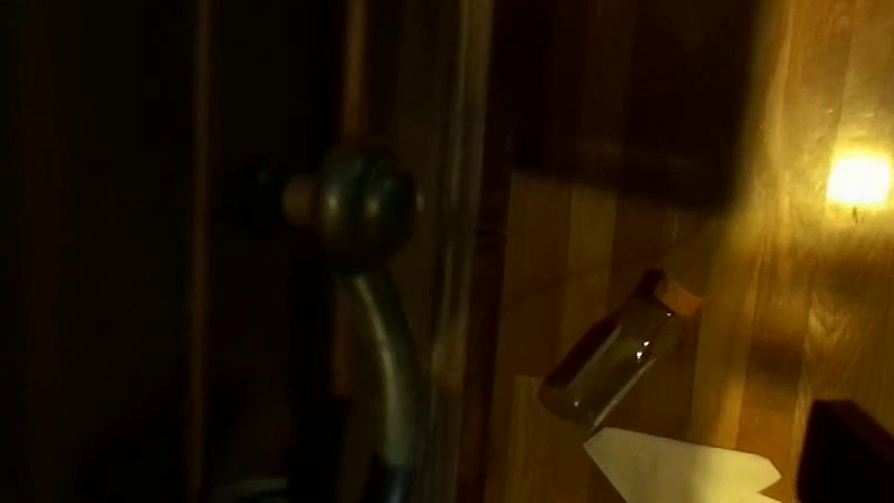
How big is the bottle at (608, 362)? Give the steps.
Real span: about 20.0 cm
Edges: (559, 415), (680, 285)
Apparent span = sqrt((680 - 559)^2 + (415 - 285)^2) = 178 px
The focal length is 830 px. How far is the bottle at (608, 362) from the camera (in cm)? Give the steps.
Depth = focal length * real span / apparent span = 830 * 20.0 / 178 = 93.3 cm
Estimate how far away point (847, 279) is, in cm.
82.0
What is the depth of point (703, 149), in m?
0.867
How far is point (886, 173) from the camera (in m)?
0.791
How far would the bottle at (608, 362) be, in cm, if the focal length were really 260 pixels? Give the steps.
Depth = focal length * real span / apparent span = 260 * 20.0 / 178 = 29.2 cm
